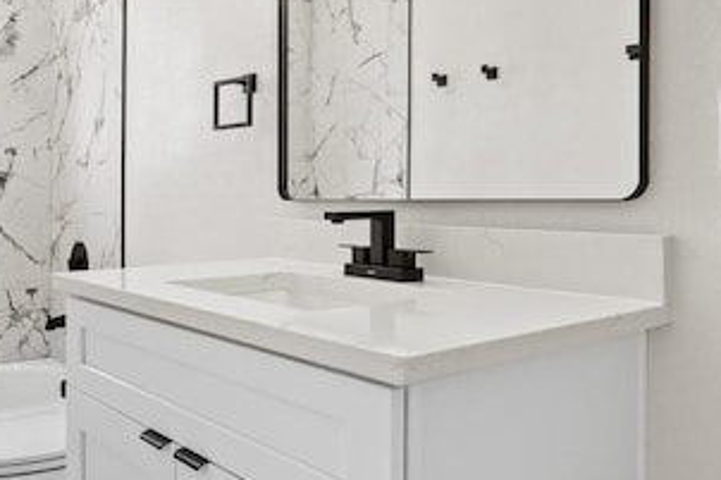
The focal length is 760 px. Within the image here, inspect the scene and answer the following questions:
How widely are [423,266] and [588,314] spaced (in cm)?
48

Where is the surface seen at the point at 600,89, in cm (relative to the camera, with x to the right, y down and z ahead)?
(40, -26, 135)

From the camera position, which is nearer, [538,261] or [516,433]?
[516,433]

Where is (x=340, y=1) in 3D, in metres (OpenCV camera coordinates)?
(-0.05, -0.57, 1.81)

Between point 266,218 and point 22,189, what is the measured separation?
66.9 inches

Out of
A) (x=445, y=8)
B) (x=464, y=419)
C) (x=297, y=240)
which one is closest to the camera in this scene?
(x=464, y=419)

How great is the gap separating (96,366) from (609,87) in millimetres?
1104

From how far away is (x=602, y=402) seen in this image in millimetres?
1216

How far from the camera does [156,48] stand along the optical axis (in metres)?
2.50

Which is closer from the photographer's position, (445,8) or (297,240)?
(445,8)

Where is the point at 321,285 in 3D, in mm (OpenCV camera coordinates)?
(-91, 97, 1658)

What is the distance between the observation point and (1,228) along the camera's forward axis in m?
3.16

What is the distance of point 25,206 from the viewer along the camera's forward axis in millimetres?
3228

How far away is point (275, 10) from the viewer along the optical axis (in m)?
1.99

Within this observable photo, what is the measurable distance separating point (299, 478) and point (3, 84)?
9.03 ft

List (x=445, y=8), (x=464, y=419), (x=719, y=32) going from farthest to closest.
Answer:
(x=445, y=8)
(x=719, y=32)
(x=464, y=419)

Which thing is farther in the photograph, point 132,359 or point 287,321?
point 132,359

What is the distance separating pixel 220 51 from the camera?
2.20 meters

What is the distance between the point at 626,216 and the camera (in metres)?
1.33

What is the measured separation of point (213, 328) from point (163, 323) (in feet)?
0.63

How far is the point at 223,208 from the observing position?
7.29 ft

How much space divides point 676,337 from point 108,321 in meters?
1.02

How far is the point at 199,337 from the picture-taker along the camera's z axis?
1220mm
